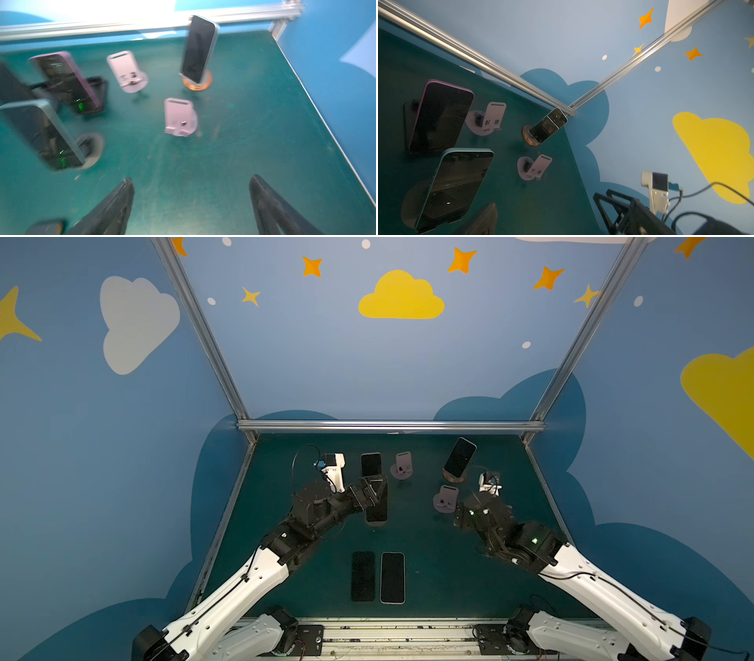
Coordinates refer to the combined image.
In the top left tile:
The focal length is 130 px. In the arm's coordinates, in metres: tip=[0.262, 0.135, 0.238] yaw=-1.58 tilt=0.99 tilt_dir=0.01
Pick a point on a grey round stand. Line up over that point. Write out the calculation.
Grey round stand: at (96, 145)
Spot straight below the gripper: (191, 187)
Error right in the picture ~ -0.242 m
Error up in the picture ~ 0.090 m
Picture right, in the arm's axes = (cos(yaw), sin(yaw)) = (cos(-1.58), sin(-1.58)) = (-0.009, -1.000)
Picture up, in the arm's axes = (-sin(yaw), cos(yaw)) = (1.000, -0.009)
Move = error right * picture right + error up * picture up = -0.242 * (-0.009, -1.000) + 0.090 * (1.000, -0.009) = (0.092, 0.241) m
Goal = tip + move = (0.262, 0.135) + (0.092, 0.241) = (0.354, 0.376) m
Length of the move = sqrt(0.092**2 + 0.241**2) = 0.258 m
Lined up to begin with (within 0.02 m)? 0.258 >= 0.02, so no
